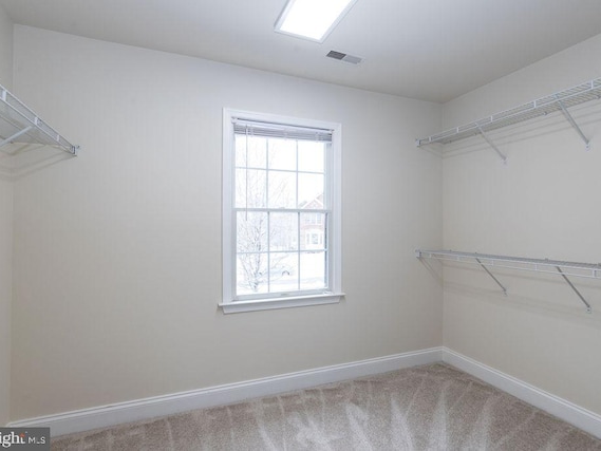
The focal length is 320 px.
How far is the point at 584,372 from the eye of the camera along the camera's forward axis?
6.74ft

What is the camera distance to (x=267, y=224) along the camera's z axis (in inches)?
105

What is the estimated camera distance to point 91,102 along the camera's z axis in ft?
7.22

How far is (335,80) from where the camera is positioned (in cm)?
274

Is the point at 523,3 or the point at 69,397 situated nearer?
the point at 523,3

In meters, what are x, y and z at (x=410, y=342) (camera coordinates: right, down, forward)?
(1.06, 1.13, 3.07)

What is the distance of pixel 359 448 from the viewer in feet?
6.30

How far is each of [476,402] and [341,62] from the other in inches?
108

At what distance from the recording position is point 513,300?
2514 mm

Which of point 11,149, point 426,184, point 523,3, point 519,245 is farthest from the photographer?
point 426,184

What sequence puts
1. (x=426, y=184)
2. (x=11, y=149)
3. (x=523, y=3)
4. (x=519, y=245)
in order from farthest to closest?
(x=426, y=184) > (x=519, y=245) > (x=11, y=149) > (x=523, y=3)

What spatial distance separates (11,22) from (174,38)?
36.1 inches

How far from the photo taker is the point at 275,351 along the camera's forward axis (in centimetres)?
262

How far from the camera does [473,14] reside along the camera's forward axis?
6.03 ft

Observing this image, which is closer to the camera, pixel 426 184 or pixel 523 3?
pixel 523 3

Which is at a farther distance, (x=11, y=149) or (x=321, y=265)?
(x=321, y=265)

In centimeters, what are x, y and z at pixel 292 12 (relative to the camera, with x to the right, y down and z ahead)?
(-4, -122, 187)

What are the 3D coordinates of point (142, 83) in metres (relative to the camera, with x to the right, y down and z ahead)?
(-1.09, -0.98, 2.30)

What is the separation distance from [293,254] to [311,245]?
0.58ft

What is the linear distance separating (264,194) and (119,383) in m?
1.66

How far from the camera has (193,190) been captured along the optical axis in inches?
95.2

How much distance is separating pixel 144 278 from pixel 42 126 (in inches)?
42.3

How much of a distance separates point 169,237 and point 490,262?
8.42 ft
